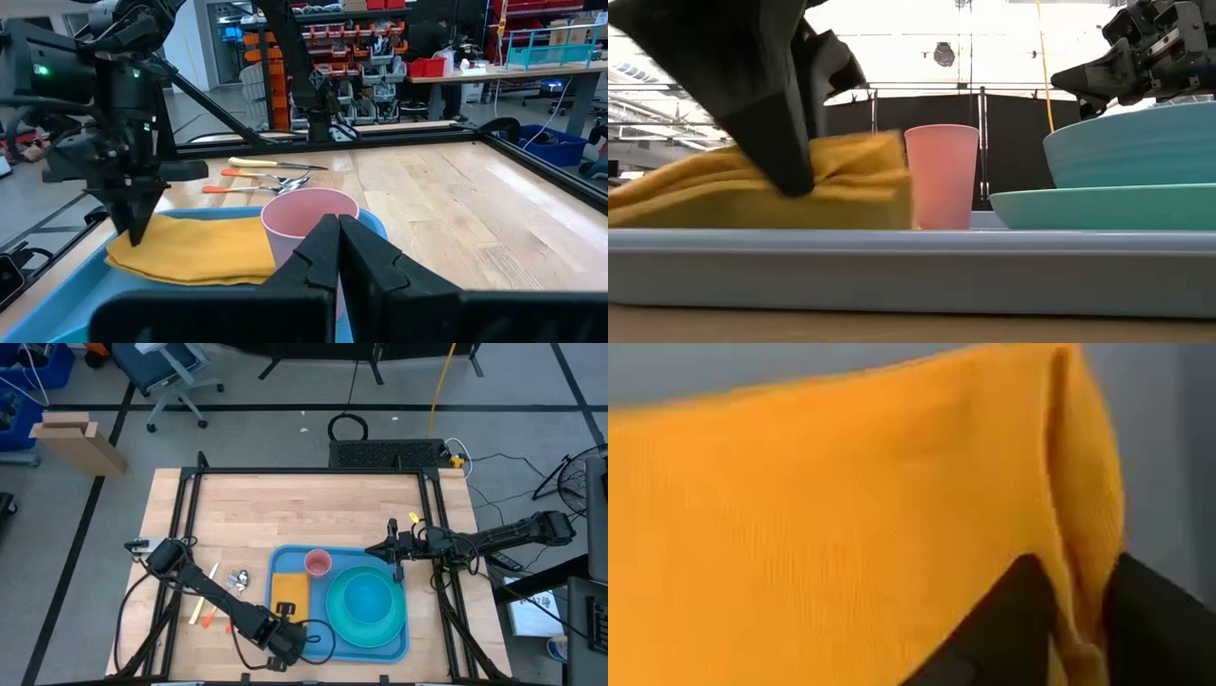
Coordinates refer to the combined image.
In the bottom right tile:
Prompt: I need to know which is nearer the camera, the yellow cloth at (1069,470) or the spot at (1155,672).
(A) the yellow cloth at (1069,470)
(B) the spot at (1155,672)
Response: B

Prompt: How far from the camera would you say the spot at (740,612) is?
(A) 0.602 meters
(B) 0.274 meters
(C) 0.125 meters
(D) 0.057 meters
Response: C

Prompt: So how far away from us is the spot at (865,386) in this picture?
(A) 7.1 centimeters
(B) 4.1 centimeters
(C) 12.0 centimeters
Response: C

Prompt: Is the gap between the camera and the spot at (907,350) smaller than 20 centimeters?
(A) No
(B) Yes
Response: B

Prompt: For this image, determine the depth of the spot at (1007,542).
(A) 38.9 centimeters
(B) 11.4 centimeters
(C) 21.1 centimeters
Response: B

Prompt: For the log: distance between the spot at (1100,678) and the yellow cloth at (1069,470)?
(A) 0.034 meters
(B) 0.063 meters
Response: A

